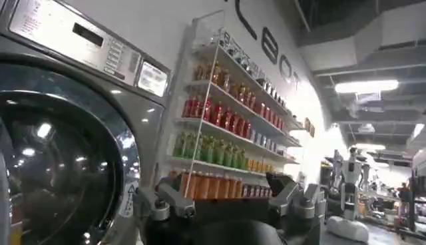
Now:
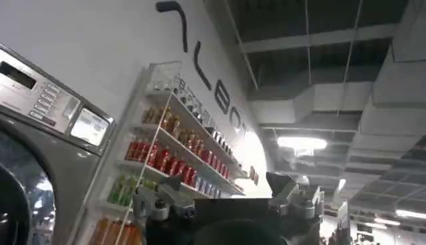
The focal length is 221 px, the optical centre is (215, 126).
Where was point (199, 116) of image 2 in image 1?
[248, 68]
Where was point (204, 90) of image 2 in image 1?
[249, 41]
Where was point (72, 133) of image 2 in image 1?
[139, 85]
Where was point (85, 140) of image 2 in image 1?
[150, 92]
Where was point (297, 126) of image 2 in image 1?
[360, 67]
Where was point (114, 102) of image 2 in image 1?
[165, 63]
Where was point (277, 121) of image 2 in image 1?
[334, 65]
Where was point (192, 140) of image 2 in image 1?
[243, 93]
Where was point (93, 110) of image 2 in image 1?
[152, 62]
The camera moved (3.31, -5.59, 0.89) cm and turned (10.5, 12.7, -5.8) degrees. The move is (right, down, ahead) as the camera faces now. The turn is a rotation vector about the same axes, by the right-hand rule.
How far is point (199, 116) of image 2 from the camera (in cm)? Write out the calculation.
Same point in image 1: (248, 68)
Lens distortion: small
With the camera's turn undone = (248, 68) rotated by (-10.5, -12.7, 5.8) degrees = (202, 111)
Disparity in y = 111 − 116 = -5 px, too small to triangulate
Depth by eye ≈ 245.1 cm
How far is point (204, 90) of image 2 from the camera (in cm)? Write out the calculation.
Same point in image 1: (249, 41)
Lens distortion: small
With the camera's turn undone = (249, 41) rotated by (-10.5, -12.7, 5.8) degrees = (205, 87)
Disparity in y = 87 − 90 = -3 px, too small to triangulate
Depth by eye ≈ 325.4 cm
